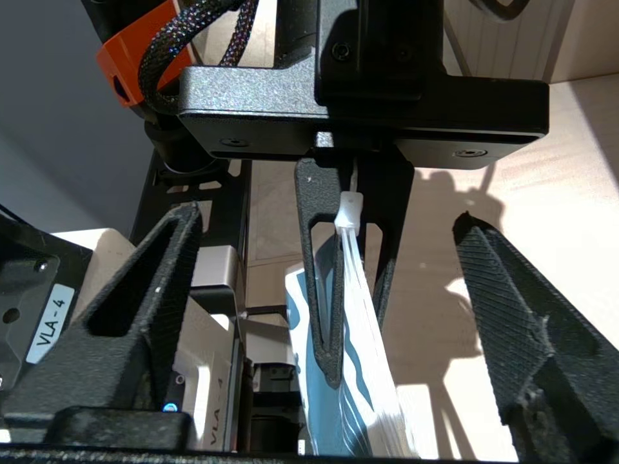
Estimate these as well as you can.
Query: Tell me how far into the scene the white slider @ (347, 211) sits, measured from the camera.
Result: I'd say 153 millimetres.
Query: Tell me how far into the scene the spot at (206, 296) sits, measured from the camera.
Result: I'd say 465 millimetres.
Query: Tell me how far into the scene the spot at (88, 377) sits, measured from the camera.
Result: I'd say 67 millimetres.
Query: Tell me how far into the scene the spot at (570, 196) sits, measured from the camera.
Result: I'd say 328 millimetres.
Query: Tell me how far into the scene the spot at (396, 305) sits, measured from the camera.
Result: I'd say 314 millimetres.
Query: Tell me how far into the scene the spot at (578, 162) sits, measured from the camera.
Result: I'd say 342 millimetres.
